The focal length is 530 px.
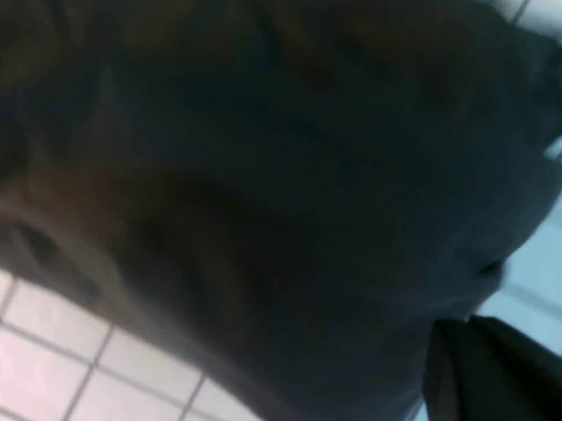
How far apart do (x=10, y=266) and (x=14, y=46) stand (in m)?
0.093

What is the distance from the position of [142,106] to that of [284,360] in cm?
12.3

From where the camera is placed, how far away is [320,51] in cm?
21.8

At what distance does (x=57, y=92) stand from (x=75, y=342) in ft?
0.360

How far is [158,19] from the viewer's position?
8.44 inches

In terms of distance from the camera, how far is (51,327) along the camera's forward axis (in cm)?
23.6

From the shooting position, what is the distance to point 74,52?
0.214m

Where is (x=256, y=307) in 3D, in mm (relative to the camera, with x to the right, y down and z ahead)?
(-10, 42, 227)

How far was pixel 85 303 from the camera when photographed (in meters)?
0.234

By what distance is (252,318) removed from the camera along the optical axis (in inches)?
8.94

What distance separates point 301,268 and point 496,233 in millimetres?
86

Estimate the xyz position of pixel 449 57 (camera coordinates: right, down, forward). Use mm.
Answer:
(69, -63, 220)

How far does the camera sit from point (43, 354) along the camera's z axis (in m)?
0.237

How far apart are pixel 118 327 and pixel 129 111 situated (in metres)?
0.096

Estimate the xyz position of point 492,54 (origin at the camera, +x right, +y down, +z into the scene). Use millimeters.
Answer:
(87, -64, 222)

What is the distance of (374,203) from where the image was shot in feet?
0.737

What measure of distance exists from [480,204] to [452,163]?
2.2cm

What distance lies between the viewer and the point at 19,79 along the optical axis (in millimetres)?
214
